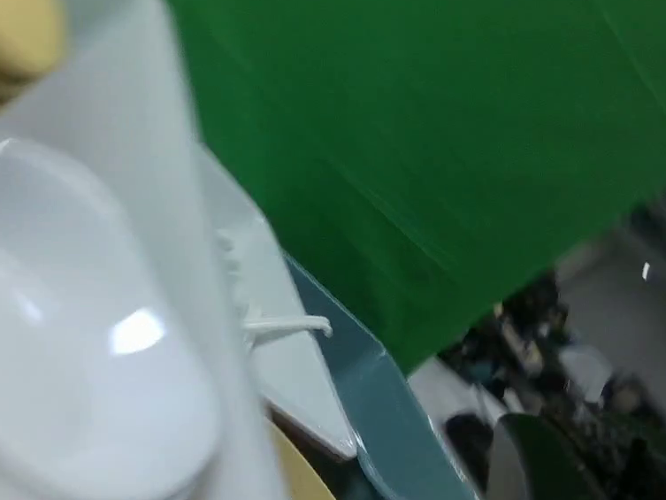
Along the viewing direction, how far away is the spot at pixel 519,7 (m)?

about 0.637 m

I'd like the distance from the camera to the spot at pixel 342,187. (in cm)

about 78.3 cm

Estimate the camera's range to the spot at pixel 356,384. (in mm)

about 879 mm

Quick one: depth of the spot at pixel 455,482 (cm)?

about 75.4 cm

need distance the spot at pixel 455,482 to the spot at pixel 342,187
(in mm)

about 299 mm

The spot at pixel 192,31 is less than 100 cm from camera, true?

yes

